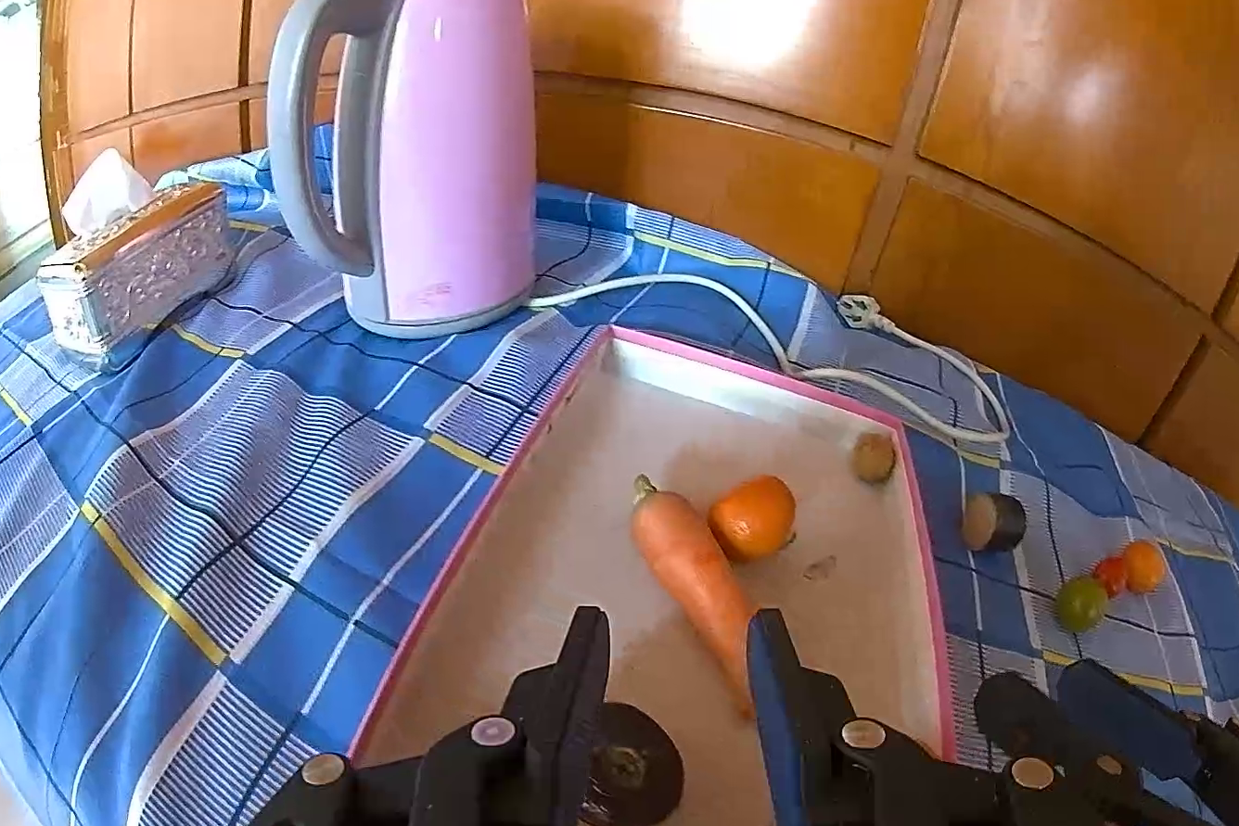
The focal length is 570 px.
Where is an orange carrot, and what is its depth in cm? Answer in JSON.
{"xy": [673, 540], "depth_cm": 22.0}
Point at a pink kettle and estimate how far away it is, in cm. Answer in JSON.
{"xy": [427, 239], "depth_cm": 29.6}
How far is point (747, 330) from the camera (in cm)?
42.5
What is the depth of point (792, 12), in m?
0.339
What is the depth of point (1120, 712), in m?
0.118
